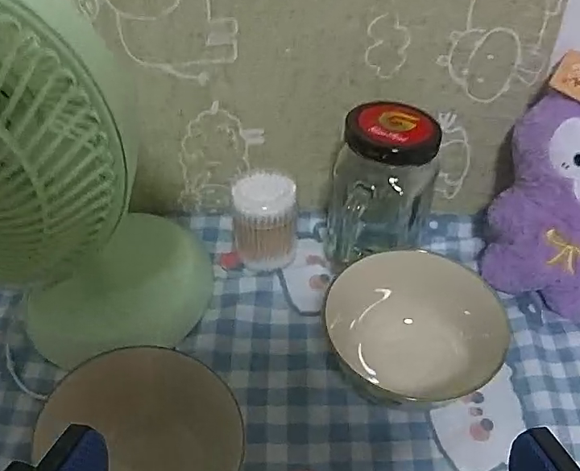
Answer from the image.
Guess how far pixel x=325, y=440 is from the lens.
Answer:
0.318 m.
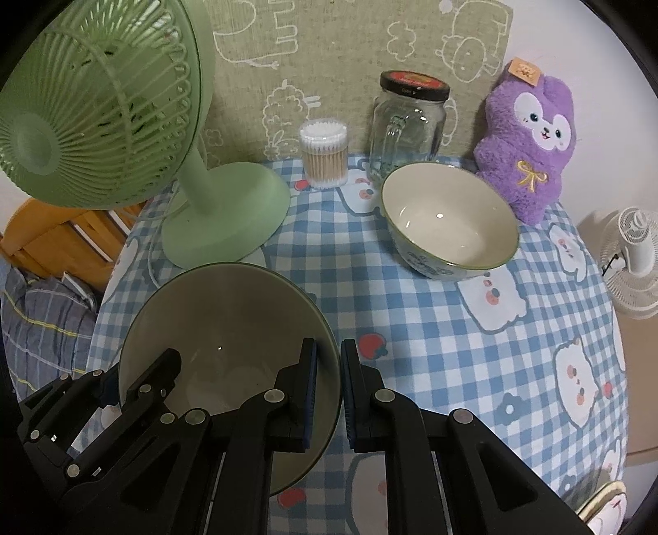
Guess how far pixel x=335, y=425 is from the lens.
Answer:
0.091 m.
